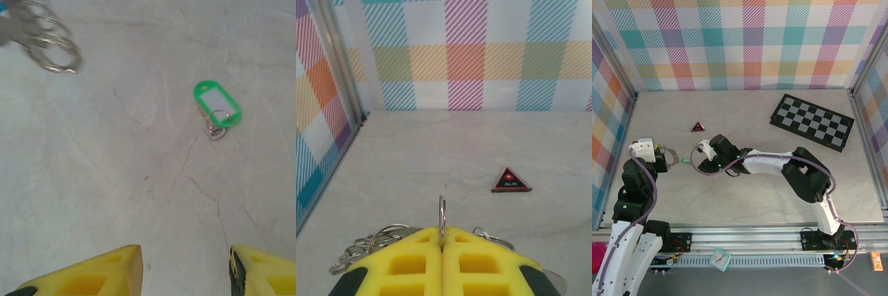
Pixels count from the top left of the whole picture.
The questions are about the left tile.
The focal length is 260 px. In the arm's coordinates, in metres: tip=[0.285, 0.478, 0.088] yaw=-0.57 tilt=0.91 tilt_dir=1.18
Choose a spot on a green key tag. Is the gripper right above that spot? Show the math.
Green key tag: pixel (216, 106)
Where the gripper would land: (212, 267)
Error right in the image ≈ 0.010 m
Error up in the image ≈ 0.113 m
Image right, in the arm's axes = (cos(yaw), sin(yaw)) = (cos(-0.57), sin(-0.57)) = (0.842, -0.540)
Image up, in the arm's axes = (-sin(yaw), cos(yaw)) = (0.540, 0.842)
Move = error right × image right + error up × image up = 0.010 × (0.842, -0.540) + 0.113 × (0.540, 0.842) = (0.069, 0.090) m
Target = tip + move = (0.285, 0.478) + (0.069, 0.090) = (0.354, 0.568) m
Distance to move = √(0.069² + 0.090²) = 0.113 m
Lined up (within 0.02 m)? 0.113 ≥ 0.02, so no
